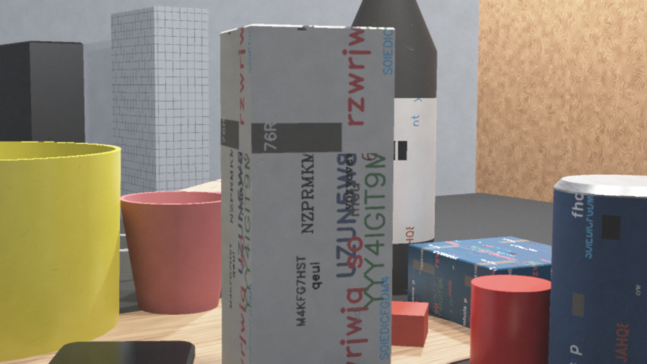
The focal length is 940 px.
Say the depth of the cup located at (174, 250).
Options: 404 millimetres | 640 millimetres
640 millimetres
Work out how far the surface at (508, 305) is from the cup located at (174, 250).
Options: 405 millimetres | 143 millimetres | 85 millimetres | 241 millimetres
241 millimetres
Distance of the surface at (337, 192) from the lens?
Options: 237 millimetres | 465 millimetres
465 millimetres
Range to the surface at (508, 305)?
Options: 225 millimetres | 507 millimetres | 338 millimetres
507 millimetres
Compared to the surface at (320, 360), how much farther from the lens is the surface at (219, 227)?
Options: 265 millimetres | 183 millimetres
183 millimetres
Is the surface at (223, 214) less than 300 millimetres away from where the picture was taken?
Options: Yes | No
No
